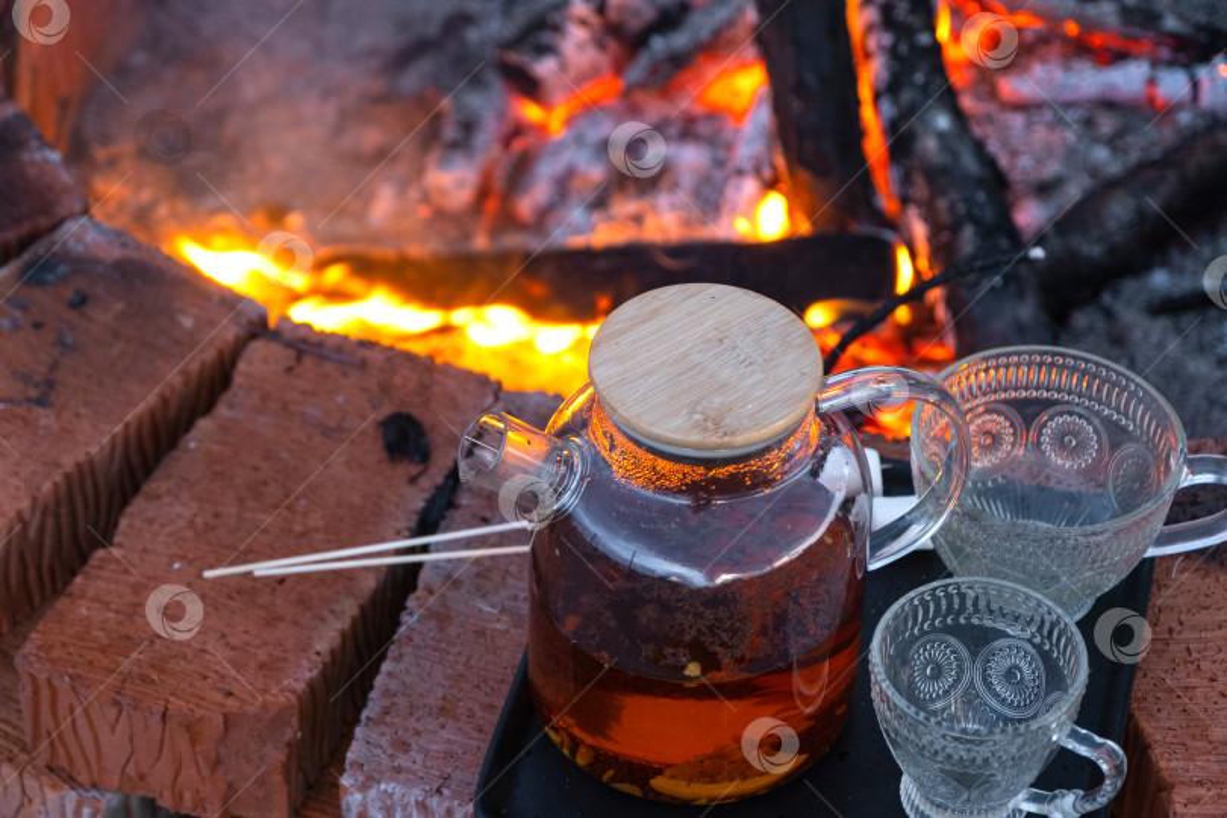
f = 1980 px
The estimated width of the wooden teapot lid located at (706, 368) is 0.09 metres.
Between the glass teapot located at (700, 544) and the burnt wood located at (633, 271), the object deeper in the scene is the burnt wood.
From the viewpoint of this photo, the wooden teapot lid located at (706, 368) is 0.74 metres away.
